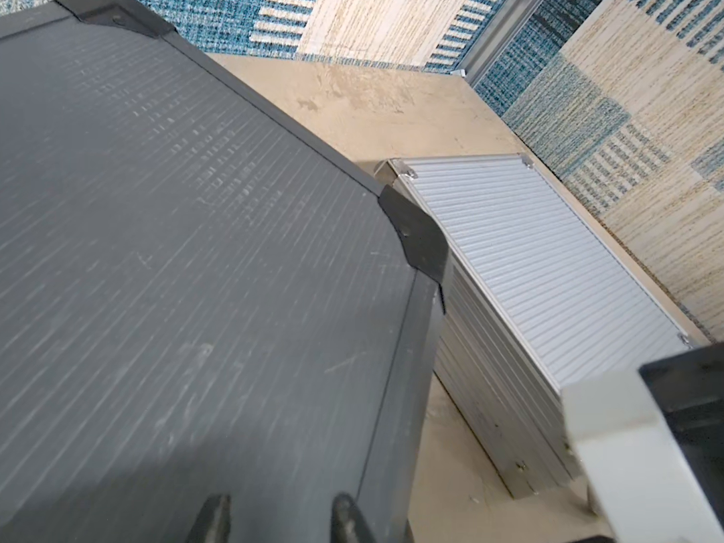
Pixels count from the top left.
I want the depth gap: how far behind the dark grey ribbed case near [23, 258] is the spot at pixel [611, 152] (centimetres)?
The spot at pixel [611, 152] is farther by 55.1cm.
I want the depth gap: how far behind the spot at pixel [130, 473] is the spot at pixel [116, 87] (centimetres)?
The spot at pixel [116, 87] is farther by 7.9cm.
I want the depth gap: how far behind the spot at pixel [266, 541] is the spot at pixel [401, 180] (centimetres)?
The spot at pixel [401, 180] is farther by 19.8cm.
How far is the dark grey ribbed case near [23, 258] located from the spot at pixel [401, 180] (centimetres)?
They're about 22.8cm apart.
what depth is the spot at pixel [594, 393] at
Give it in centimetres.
It's about 13.0cm away.
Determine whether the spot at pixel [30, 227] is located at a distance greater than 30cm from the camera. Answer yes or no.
no
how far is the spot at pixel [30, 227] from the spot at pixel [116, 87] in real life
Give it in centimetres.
Approximately 8.3cm.
